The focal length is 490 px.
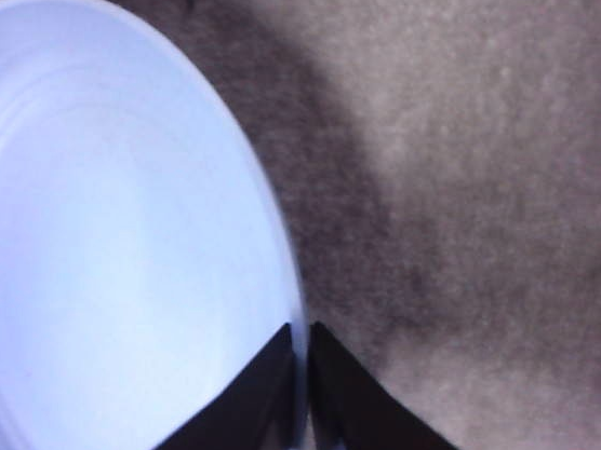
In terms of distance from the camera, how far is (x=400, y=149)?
124 millimetres

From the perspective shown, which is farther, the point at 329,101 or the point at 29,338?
the point at 29,338

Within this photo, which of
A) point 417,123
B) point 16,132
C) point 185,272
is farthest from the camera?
point 16,132

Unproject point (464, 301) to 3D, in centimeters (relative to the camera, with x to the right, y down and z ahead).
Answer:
(4.0, 1.9, 12.0)

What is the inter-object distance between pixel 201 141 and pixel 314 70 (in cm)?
3.7

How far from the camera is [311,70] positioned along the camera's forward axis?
13.3 centimetres

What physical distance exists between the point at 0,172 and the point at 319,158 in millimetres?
124

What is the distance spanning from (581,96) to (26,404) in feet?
0.668

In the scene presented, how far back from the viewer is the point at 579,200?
0.351 ft

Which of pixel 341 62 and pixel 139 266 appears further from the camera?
pixel 139 266

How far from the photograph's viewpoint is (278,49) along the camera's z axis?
0.137 m

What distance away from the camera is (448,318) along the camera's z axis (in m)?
0.122

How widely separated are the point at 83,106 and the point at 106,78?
0.050 feet

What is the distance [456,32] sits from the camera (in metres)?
0.115

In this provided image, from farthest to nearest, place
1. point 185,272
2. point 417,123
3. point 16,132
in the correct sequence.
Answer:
point 16,132, point 185,272, point 417,123

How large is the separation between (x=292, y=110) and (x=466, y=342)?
3.01 inches

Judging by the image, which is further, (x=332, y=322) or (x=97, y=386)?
(x=97, y=386)

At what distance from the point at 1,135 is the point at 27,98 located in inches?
0.82

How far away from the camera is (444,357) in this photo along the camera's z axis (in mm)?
124

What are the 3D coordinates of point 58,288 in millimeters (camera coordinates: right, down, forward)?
(-86, 23, 175)

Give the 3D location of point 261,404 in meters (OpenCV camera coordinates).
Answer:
(-0.007, 0.030, 0.083)

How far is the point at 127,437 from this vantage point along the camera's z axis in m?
0.160

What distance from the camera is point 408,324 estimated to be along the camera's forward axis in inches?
5.00
